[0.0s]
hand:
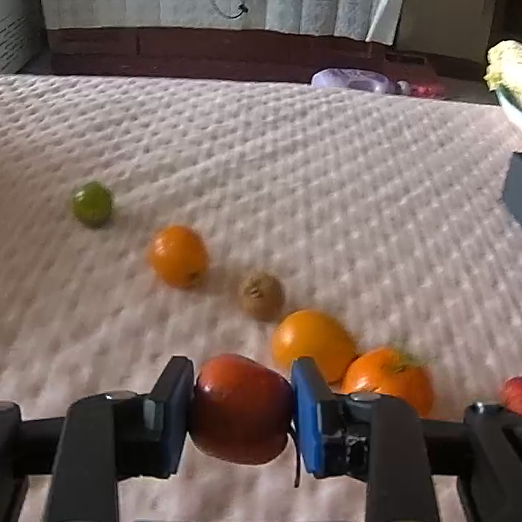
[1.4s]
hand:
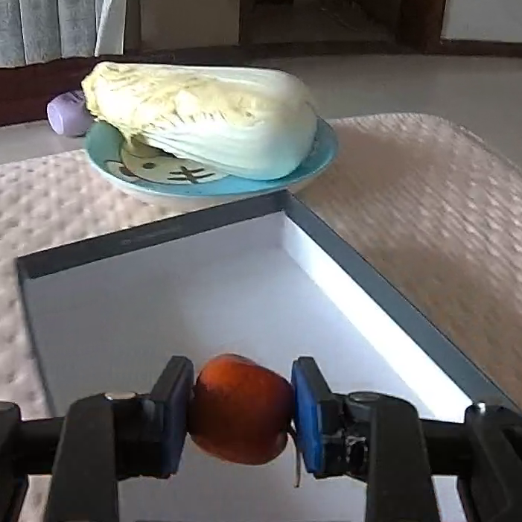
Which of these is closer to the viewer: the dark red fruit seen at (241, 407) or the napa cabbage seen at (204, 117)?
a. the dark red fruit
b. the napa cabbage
a.
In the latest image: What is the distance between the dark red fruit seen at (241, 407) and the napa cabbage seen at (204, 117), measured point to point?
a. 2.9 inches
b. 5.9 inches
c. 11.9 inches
c.
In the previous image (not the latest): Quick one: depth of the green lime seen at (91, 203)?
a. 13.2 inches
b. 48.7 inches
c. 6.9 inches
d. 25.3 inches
a.
